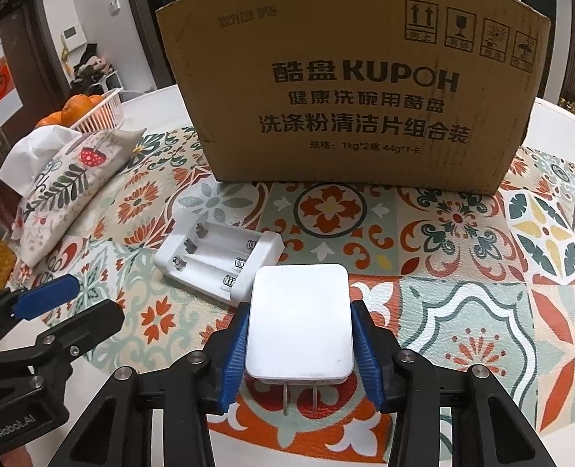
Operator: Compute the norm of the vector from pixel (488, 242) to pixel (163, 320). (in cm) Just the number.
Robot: 21.3
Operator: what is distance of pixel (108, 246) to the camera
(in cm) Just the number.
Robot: 18.6
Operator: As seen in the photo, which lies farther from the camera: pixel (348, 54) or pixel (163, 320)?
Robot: pixel (163, 320)
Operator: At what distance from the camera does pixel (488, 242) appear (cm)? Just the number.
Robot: 13.2
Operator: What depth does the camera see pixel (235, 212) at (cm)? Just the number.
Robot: 18.3
